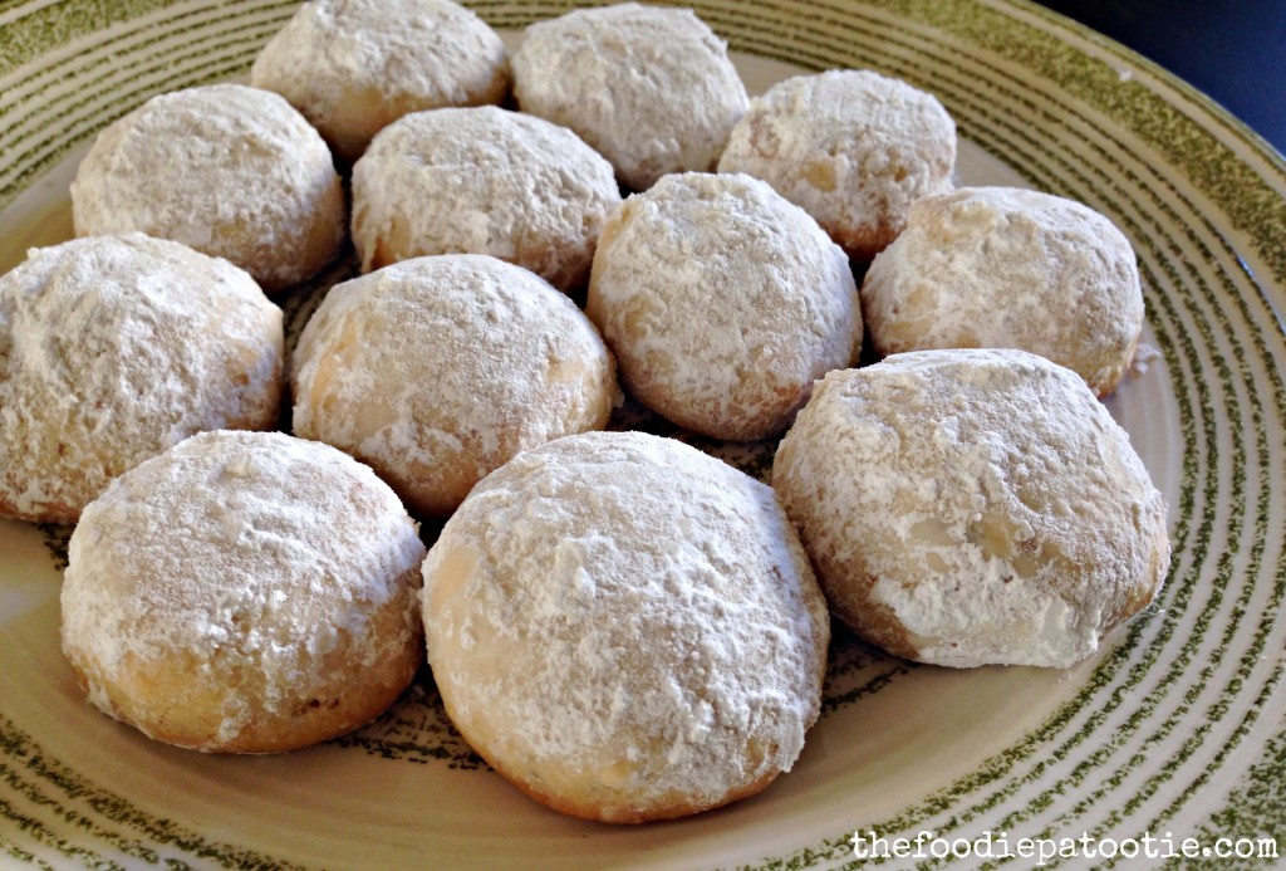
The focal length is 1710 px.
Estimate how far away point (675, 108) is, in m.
0.230
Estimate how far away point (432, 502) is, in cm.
19.1
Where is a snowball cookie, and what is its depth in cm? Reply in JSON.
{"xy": [627, 630], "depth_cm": 16.3}
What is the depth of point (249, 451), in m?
0.178
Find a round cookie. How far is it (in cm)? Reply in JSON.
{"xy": [973, 508], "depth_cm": 17.4}
